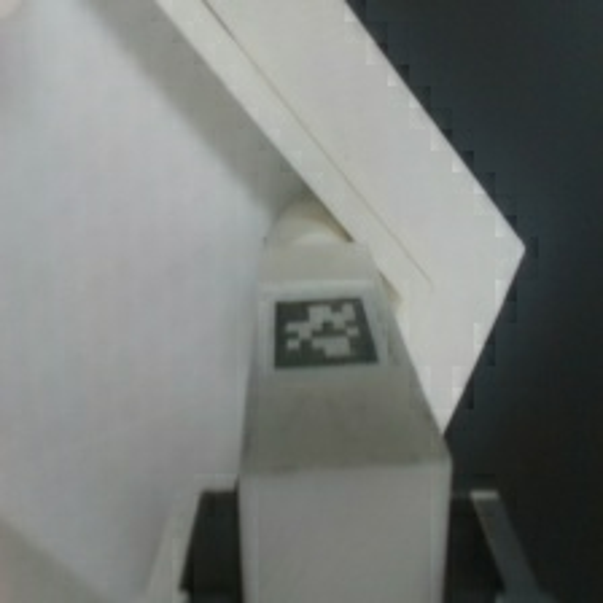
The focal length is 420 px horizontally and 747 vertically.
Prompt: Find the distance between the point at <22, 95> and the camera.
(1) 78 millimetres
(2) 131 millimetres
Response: (2)

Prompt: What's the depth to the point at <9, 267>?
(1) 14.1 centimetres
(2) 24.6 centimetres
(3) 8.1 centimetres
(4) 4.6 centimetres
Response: (1)

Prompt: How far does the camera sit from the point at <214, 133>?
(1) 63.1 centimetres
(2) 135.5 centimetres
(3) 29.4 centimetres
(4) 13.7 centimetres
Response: (4)

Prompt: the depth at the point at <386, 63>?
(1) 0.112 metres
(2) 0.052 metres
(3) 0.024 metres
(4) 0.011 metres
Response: (1)

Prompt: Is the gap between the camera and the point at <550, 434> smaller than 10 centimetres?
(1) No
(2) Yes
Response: (1)

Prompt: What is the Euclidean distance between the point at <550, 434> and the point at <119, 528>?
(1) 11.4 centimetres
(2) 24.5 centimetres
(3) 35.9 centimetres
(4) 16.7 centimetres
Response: (4)

